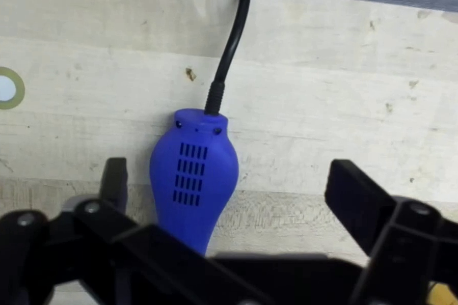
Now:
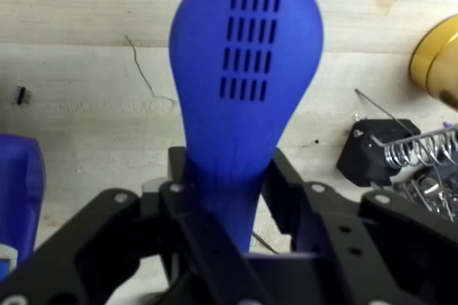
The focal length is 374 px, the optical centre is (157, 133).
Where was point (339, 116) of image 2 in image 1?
out of view
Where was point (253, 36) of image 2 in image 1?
moved
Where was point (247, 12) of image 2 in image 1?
moved
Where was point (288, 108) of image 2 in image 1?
moved
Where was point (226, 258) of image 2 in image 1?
on the gripper
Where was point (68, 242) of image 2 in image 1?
on the gripper
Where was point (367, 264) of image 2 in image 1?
on the gripper
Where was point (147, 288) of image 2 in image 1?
out of view
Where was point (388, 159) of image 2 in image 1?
out of view
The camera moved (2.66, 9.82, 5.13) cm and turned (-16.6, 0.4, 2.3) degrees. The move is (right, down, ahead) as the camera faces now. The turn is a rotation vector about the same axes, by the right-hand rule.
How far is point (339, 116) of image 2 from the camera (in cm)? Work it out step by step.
Match in image 1: out of view, so can't triangulate
Depth: about 32.3 cm
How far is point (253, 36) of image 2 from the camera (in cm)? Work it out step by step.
Match in image 1: it moved, so can't triangulate
Depth: about 12.1 cm
